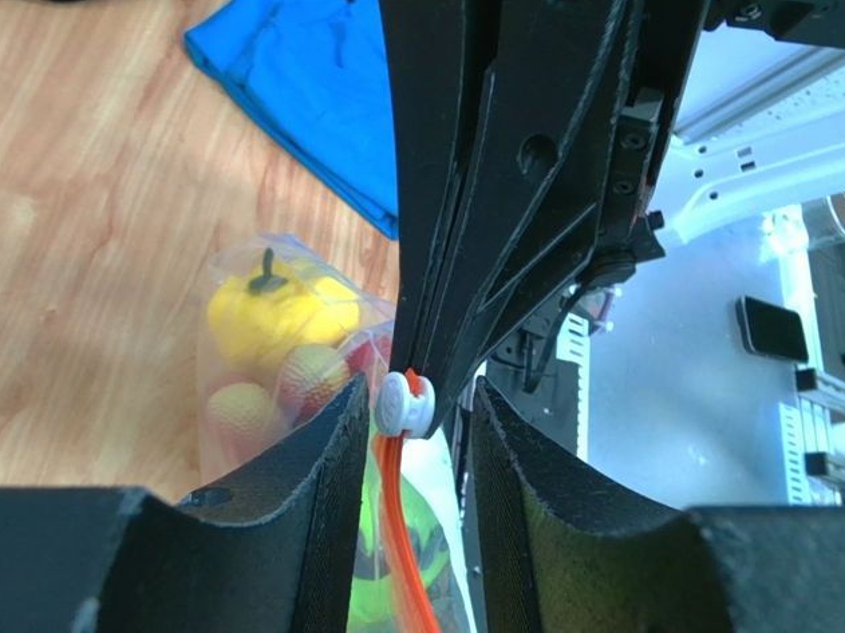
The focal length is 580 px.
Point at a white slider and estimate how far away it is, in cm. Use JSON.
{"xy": [405, 411], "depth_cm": 14.2}
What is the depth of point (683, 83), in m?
0.141
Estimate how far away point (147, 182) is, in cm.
38.3
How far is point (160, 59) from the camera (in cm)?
41.0
